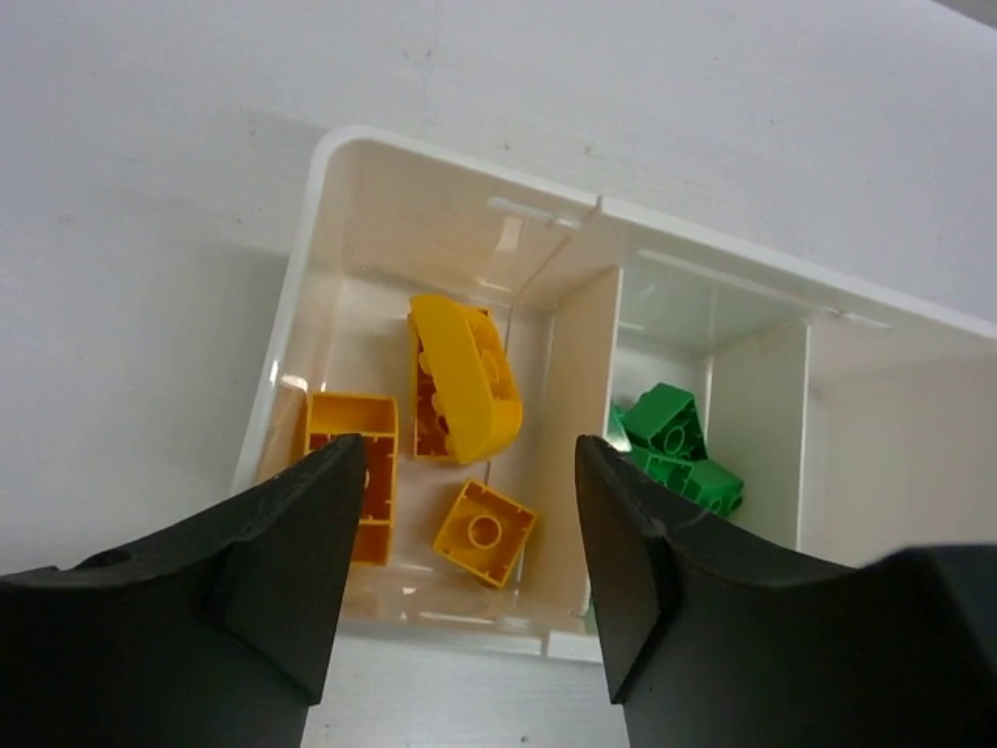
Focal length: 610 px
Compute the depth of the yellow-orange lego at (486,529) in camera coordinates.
240 mm or so.
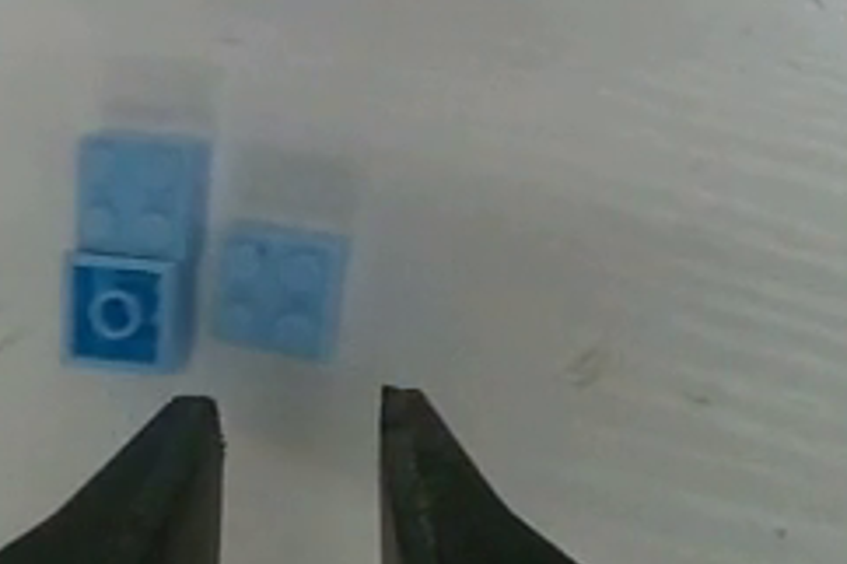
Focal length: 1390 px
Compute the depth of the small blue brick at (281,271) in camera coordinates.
181 mm or so.
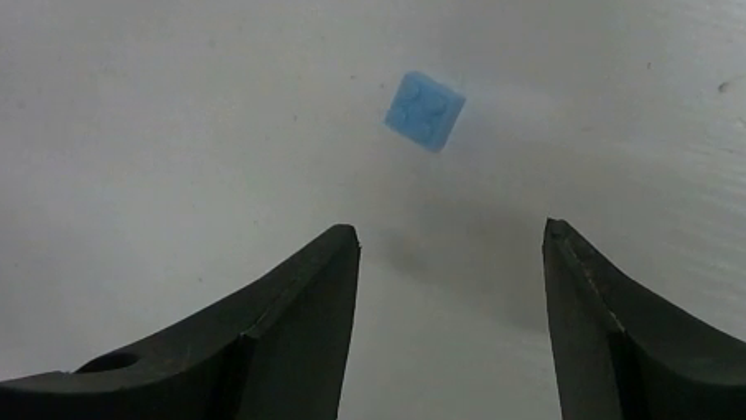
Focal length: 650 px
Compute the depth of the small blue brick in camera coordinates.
184 mm or so.
